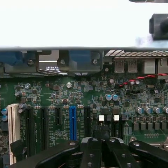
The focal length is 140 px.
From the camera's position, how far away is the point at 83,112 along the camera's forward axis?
0.657 ft

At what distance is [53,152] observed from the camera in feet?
0.28

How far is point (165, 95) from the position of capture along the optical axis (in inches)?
7.86

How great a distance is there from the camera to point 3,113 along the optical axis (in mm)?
192

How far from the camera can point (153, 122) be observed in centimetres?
19.8

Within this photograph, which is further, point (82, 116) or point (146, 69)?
point (82, 116)

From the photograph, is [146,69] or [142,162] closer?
[142,162]

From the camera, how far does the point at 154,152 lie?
84mm

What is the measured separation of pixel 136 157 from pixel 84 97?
11.9cm

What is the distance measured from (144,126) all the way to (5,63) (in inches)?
7.41

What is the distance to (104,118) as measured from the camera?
0.635 ft

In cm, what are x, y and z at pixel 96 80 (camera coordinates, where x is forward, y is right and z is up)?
(19.9, 1.9, 0.5)

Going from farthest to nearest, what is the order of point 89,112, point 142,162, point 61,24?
point 89,112 > point 142,162 > point 61,24

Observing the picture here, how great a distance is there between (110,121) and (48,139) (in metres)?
0.09

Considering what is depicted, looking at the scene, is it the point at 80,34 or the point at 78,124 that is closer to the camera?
the point at 80,34

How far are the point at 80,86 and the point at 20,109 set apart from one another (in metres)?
0.09

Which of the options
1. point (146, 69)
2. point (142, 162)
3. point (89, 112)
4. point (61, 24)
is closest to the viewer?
point (61, 24)

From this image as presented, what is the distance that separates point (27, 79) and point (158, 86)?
191 millimetres

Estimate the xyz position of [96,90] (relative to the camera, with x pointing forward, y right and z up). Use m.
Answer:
(0.199, 0.018, -0.009)

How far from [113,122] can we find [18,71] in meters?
0.15

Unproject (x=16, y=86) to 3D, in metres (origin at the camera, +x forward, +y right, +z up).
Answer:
(0.199, -0.096, -0.004)

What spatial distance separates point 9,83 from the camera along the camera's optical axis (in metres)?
0.20

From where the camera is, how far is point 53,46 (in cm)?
4.9
